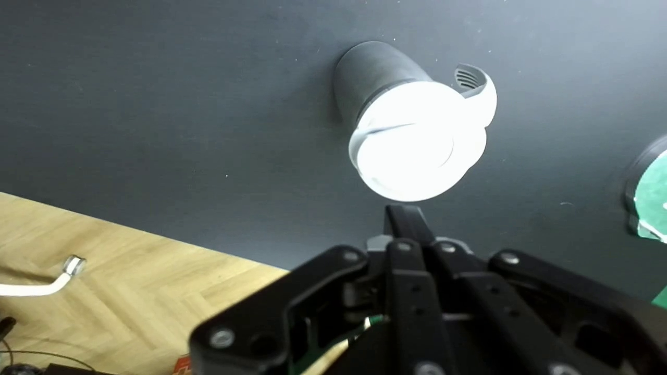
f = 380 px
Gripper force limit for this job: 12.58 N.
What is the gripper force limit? The gripper force limit is 12.58 N.
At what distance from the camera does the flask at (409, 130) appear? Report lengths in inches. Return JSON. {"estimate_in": 10.0}
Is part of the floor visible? Yes, a wood-patterned floor shows at the lower left.
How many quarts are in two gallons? There are eight quarts in two gallons.
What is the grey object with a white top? A lidded cup or travel mug
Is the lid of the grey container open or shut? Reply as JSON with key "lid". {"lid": "shut"}
